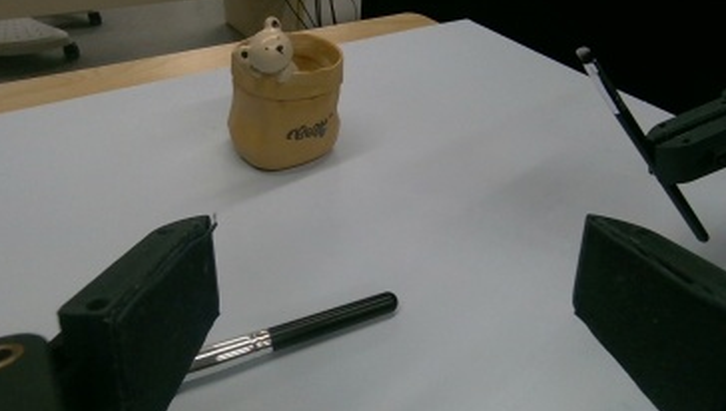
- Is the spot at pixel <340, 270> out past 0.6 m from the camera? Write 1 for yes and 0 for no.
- 0
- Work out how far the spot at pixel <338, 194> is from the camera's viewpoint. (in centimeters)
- Maybe 31.5 cm.
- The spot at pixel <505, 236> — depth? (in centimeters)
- That's 30.5 cm.
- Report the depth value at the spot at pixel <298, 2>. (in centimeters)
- About 163.1 cm from the camera.
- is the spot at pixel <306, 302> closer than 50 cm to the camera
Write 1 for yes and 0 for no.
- 1
